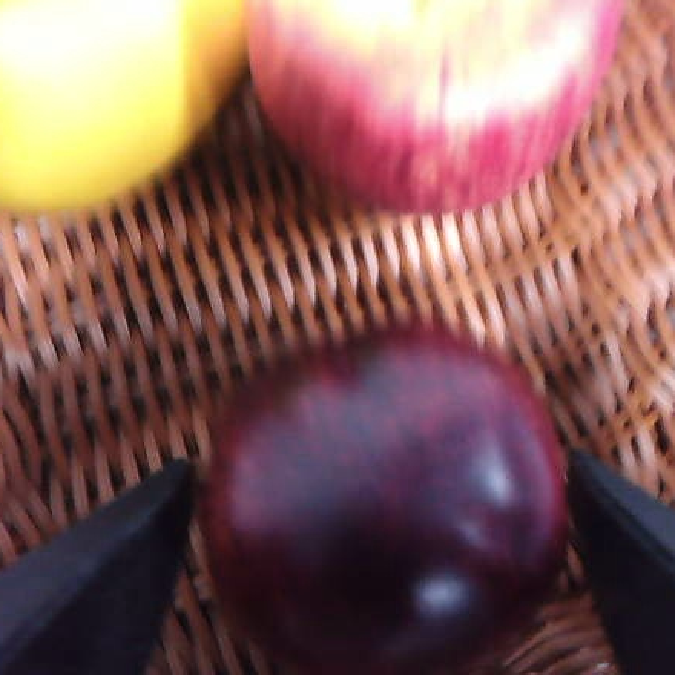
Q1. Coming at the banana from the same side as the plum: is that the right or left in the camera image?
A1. right

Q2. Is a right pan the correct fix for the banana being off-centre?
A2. no

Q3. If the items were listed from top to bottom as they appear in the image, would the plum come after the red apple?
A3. yes

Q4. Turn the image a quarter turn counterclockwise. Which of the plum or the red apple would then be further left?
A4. the red apple

